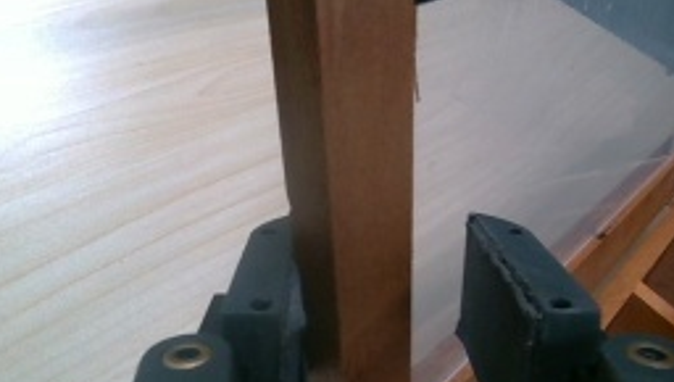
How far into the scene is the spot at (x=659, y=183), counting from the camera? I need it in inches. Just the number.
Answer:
8.6
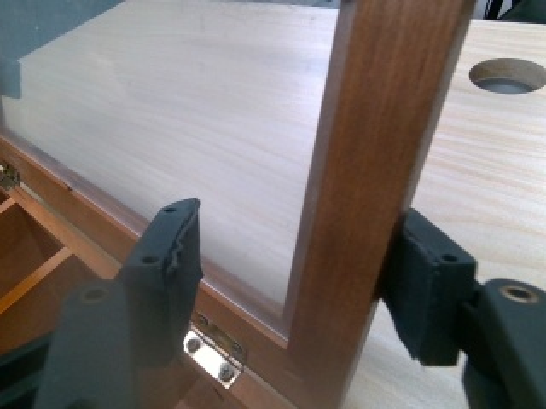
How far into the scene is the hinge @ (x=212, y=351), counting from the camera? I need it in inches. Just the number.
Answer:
4.0
